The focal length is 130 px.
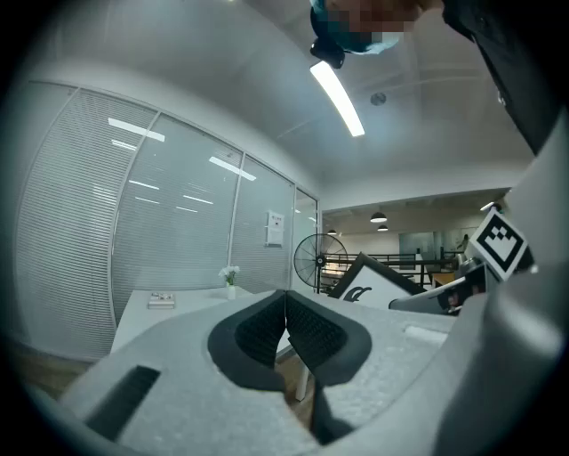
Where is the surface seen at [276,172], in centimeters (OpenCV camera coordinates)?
(-14.3, -84.0, 199.7)

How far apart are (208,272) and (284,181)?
1723 millimetres

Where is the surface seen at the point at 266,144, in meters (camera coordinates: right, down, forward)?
(-0.293, -1.264, 1.880)

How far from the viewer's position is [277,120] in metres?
1.893

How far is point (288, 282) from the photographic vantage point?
2054mm

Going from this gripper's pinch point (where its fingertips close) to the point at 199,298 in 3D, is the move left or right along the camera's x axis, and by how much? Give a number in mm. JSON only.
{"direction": "left", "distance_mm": 683}

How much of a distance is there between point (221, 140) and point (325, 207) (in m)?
2.474

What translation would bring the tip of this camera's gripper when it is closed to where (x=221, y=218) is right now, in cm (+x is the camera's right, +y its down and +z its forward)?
(-67.2, -13.5, 121.9)

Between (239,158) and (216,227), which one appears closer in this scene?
(216,227)

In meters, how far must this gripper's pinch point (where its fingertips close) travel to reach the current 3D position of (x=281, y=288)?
2.021

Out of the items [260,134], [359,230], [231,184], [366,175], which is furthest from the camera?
[359,230]

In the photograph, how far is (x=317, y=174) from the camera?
10.254 ft

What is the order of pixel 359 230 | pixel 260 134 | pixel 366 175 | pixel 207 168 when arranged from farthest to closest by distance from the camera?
pixel 359 230
pixel 366 175
pixel 260 134
pixel 207 168

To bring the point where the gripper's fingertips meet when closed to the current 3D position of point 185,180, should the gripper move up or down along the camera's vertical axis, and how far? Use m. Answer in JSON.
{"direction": "up", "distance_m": 0.485}

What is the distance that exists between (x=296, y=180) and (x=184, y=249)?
2.071 meters

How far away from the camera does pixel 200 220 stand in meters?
1.159

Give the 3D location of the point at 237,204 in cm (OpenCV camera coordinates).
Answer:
(-54.6, -25.4, 148.6)

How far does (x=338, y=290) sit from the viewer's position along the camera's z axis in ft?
0.690

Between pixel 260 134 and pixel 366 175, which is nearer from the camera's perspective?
pixel 260 134

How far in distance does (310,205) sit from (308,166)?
854 millimetres

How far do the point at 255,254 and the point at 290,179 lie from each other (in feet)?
4.543

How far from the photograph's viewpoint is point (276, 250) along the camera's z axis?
1.901 metres

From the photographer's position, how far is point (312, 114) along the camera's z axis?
5.661 ft

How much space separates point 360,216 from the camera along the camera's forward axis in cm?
652.4

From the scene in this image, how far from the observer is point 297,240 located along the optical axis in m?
2.369

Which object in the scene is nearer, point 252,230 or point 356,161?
point 252,230

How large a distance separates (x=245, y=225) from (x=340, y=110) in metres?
1.859
